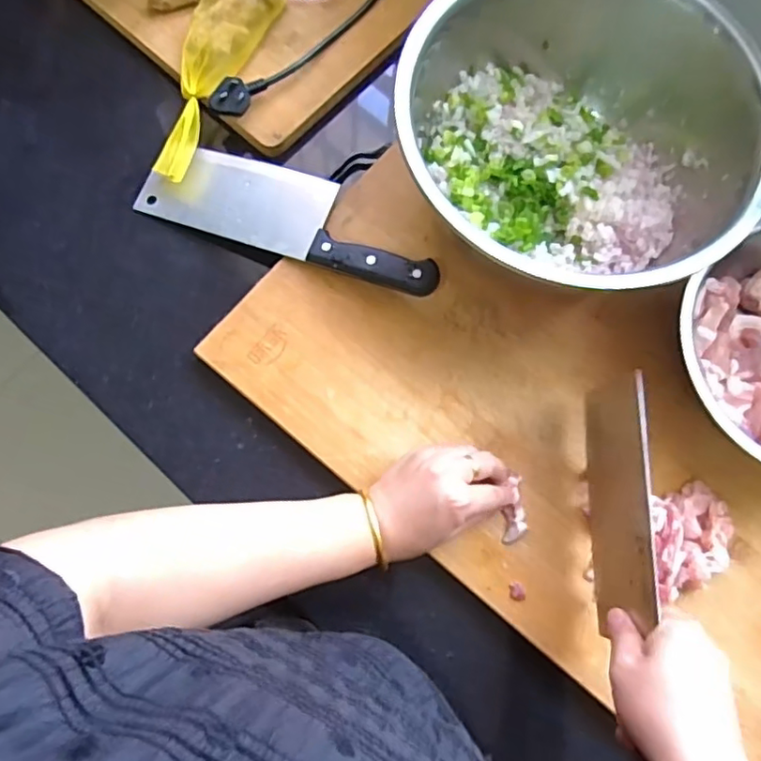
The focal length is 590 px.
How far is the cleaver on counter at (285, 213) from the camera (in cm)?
50.5
